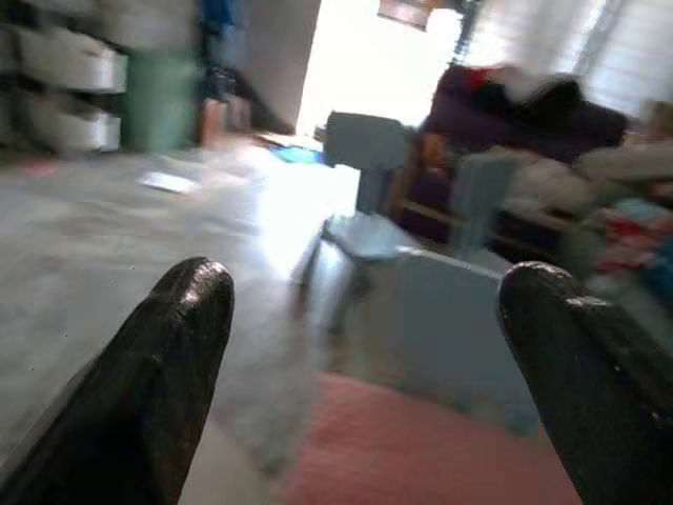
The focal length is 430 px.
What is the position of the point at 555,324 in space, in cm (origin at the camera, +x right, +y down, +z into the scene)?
(4.0, 1.3, 7.8)

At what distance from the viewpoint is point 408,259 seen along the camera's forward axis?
0.640 m

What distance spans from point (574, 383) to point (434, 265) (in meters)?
0.565

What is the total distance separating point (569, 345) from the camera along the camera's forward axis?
7.5cm

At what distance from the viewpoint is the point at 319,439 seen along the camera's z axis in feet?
1.885

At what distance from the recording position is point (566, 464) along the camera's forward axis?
0.085m

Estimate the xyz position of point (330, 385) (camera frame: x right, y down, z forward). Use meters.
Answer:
(-0.011, 0.213, 0.681)

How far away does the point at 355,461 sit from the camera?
1.775 ft

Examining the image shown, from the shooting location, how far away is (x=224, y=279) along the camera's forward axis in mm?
117

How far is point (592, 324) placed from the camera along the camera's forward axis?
7.2cm

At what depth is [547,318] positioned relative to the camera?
8.1 cm

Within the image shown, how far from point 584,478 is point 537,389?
0.021 m

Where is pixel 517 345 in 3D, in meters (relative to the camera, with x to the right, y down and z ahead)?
(0.043, 0.022, 0.101)

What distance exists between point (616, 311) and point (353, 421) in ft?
1.869

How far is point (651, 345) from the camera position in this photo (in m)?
0.066

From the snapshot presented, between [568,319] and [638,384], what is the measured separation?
0.62 inches
